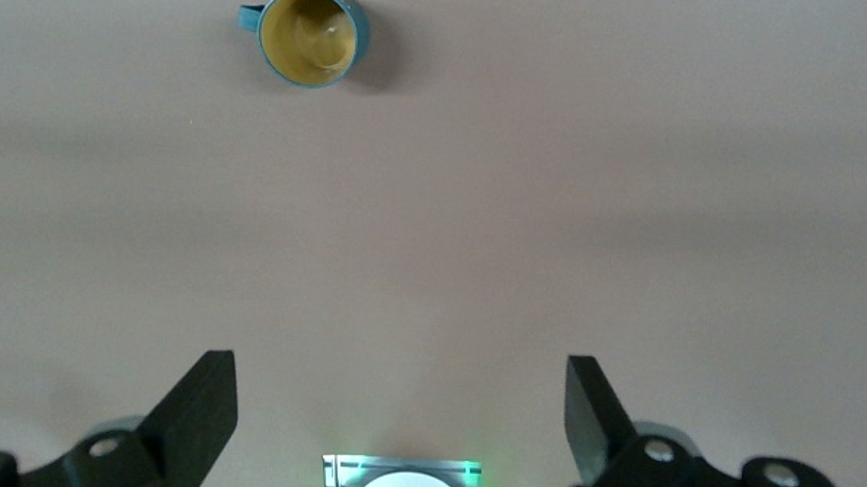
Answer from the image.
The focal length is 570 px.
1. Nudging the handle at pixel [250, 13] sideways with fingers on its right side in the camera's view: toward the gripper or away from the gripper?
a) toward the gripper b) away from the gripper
b
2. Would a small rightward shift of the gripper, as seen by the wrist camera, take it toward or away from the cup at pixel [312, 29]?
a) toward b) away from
b
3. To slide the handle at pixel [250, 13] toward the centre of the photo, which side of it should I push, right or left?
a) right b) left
b
